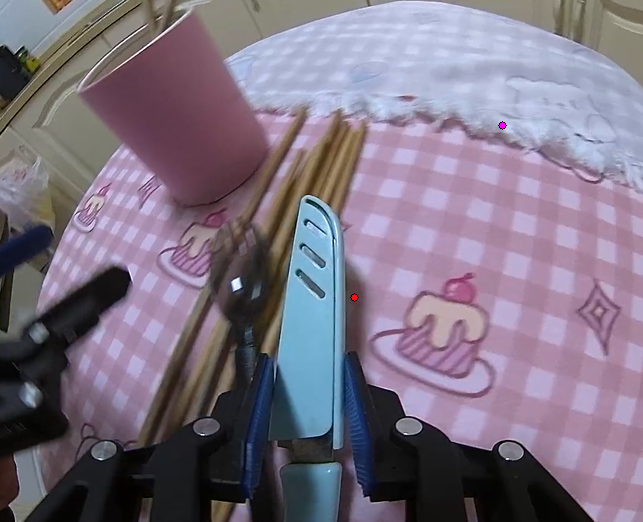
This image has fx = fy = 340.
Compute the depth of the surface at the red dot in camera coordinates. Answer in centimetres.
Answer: 15.6 centimetres
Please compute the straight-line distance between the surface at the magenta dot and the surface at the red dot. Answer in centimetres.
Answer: 13.5 centimetres
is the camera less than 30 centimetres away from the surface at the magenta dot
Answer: yes
